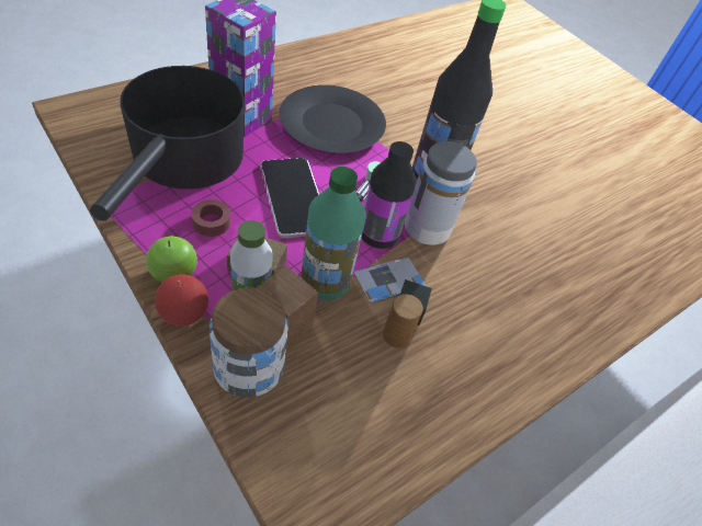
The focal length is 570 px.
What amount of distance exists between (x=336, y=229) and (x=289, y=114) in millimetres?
388

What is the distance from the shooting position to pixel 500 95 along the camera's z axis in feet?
3.60

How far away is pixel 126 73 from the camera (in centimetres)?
206.7

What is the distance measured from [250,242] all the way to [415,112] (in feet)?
1.75

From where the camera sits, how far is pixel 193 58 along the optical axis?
218.3 centimetres

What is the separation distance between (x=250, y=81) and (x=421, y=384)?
507mm

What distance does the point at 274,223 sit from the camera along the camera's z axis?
80.6 centimetres

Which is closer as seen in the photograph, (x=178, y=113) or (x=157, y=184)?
(x=157, y=184)

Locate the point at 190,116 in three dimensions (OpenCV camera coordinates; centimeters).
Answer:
(-26.1, -23.8, 92.2)

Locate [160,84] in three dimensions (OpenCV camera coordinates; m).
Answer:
(-0.288, -0.270, 0.860)

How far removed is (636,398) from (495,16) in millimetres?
1216

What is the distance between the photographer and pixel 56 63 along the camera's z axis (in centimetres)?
204.9

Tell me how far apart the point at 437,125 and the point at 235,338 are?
0.41m

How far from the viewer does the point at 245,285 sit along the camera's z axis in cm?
65.9

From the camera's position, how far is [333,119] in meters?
0.97

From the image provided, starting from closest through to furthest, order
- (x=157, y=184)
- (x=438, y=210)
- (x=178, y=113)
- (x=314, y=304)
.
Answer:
(x=314, y=304)
(x=438, y=210)
(x=157, y=184)
(x=178, y=113)

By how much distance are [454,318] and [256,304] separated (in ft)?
0.94

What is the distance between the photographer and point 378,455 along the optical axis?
62.3 cm

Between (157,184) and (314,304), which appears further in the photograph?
(157,184)

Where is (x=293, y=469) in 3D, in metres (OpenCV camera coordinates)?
(-0.061, 0.219, 0.600)

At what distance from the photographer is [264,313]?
0.58m

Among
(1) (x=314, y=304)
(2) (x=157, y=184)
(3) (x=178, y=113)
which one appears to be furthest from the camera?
(3) (x=178, y=113)
